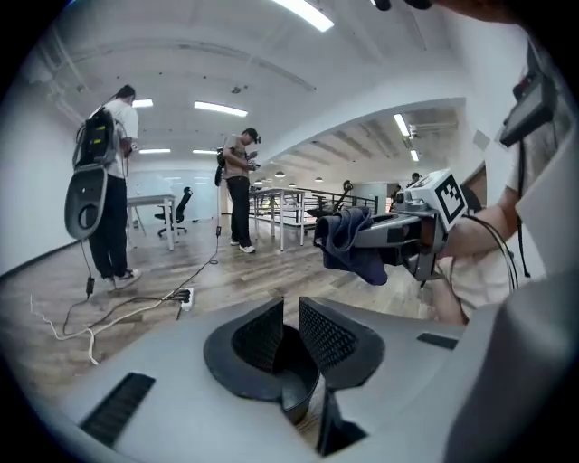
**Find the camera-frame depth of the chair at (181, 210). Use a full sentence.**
The camera is separated from the chair at (181, 210) by 2.38 m.

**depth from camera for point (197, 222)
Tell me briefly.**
Point (197, 222) lies at roughly 4.18 m from the camera.

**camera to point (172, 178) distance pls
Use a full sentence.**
Seen from the camera, point (172, 178) lies at a depth of 3.60 m.

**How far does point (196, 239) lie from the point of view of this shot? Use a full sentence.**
The distance between the camera and point (196, 239) comes out to 2.09 m.

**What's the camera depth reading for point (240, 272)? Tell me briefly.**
The z-distance from the camera to point (240, 272) is 1.10 m.

